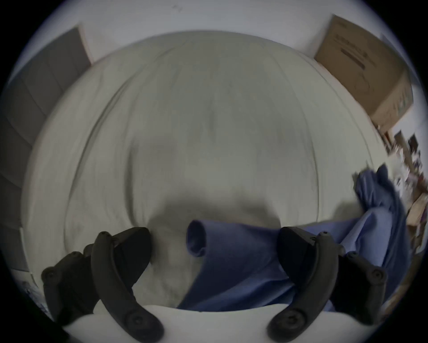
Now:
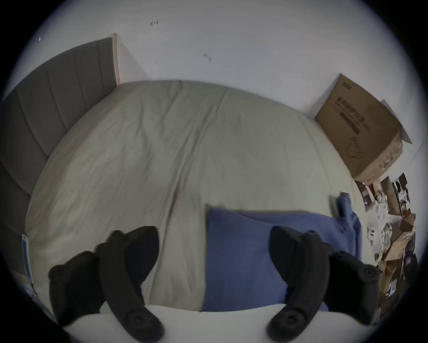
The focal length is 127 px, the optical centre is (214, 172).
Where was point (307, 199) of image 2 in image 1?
[316, 95]
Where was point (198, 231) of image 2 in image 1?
[113, 124]
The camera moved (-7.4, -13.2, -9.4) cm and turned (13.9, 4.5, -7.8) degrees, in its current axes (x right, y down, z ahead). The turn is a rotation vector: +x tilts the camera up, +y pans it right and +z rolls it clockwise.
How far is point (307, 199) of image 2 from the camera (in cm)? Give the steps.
In image 1: (316, 95)
Lens distortion: too large to triangulate
Depth by eye ≈ 26.1 cm
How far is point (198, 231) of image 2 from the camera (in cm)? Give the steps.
In image 1: (113, 124)
Lens distortion: too large to triangulate
Depth by eye ≈ 18.9 cm
